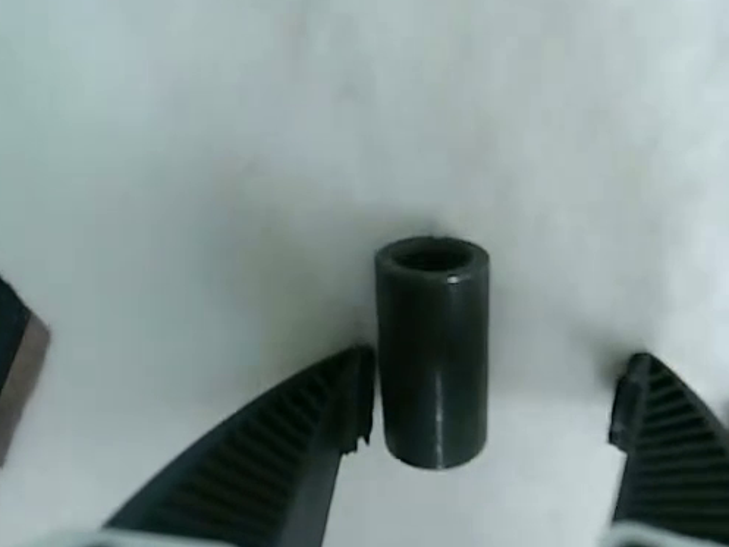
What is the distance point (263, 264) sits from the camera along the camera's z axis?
11.8cm

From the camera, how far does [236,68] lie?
0.10 m

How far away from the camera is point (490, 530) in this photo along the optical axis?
0.14 metres

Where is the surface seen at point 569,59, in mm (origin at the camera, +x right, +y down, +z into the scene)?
(32, -33, 99)

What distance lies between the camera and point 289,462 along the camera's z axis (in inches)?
3.80

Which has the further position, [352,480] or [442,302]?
[352,480]

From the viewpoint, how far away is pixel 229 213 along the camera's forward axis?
0.377 ft

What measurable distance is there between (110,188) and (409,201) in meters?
0.05

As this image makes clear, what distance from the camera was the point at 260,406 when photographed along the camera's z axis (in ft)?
0.35

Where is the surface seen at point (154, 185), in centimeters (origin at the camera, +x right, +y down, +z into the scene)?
(-3.6, -1.5, 11.6)

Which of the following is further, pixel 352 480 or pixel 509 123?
pixel 352 480

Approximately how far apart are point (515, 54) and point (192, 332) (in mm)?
75

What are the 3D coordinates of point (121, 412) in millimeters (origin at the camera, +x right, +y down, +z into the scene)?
(-47, 27, 135)

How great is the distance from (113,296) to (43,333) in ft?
0.06

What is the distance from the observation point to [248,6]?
0.10 metres

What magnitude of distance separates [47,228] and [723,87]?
115 mm

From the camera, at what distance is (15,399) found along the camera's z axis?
138 millimetres

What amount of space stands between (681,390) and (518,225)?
0.04m

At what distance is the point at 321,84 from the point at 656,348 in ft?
0.25

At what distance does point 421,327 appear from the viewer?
0.357ft
